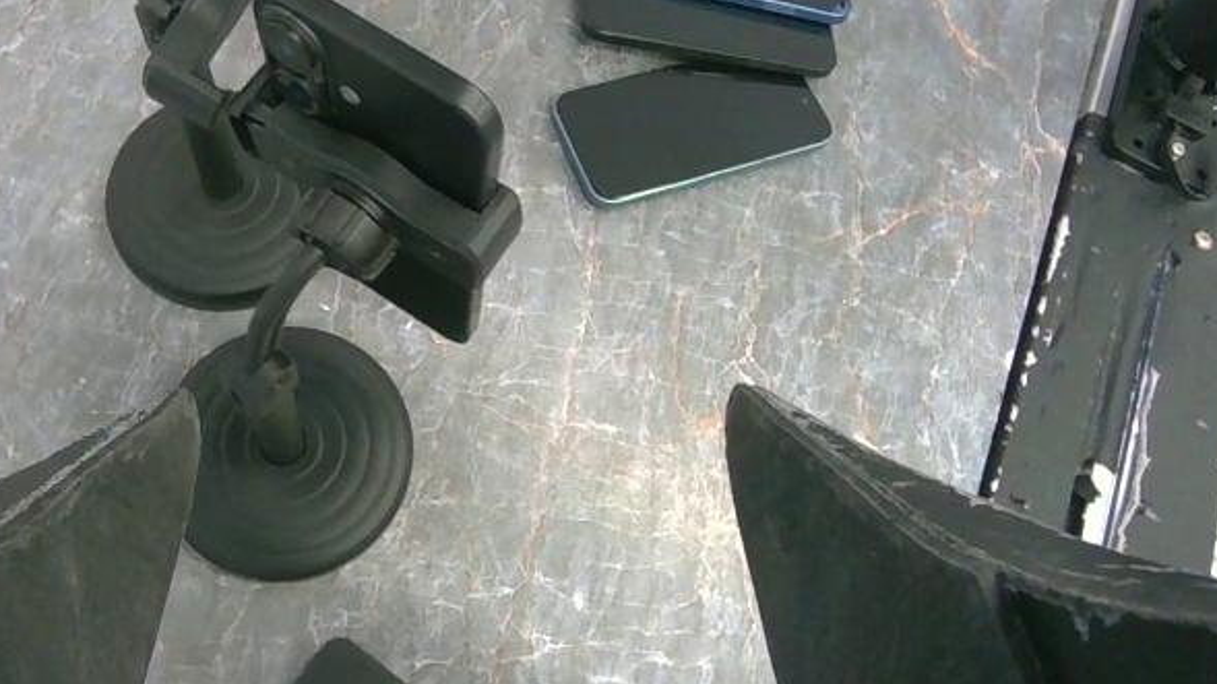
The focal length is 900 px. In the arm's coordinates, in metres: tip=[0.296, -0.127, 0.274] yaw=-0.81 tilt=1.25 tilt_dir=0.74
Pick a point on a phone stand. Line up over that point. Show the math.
Phone stand: pixel (197, 205)
Going straight down, the gripper lands at: (425, 549)
Gap right in the picture ≈ -0.109 m
Gap up in the picture ≈ 0.154 m
Picture right, in the arm's axes = (cos(yaw), sin(yaw)) = (cos(-0.81), sin(-0.81)) = (0.689, -0.724)
Picture up, in the arm's axes = (-sin(yaw), cos(yaw)) = (0.724, 0.689)
Move = gap right × picture right + gap up × picture up = -0.109 × (0.689, -0.724) + 0.154 × (0.724, 0.689) = (0.036, 0.185) m
New position = tip + move = (0.296, -0.127) + (0.036, 0.185) = (0.332, 0.058) m
Length of the move = √(0.036² + 0.185²) = 0.188 m
Lined up already (within 0.02 m)? 0.188 ≥ 0.02, so no
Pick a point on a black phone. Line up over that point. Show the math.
Black phone: pixel (691, 29)
Going straight down, the gripper lands at: (425, 549)
Gap right in the picture ≈ 0.142 m
Gap up in the picture ≈ 0.276 m
Picture right, in the arm's axes = (cos(yaw), sin(yaw)) = (cos(-0.81), sin(-0.81)) = (0.689, -0.724)
Picture up, in the arm's axes = (-sin(yaw), cos(yaw)) = (0.724, 0.689)
Move = gap right × picture right + gap up × picture up = 0.142 × (0.689, -0.724) + 0.276 × (0.724, 0.689) = (0.298, 0.087) m
New position = tip + move = (0.296, -0.127) + (0.298, 0.087) = (0.594, -0.040) m
Length of the move = √(0.298² + 0.087²) = 0.310 m
Lined up already (within 0.02 m)? 0.310 ≥ 0.02, so no
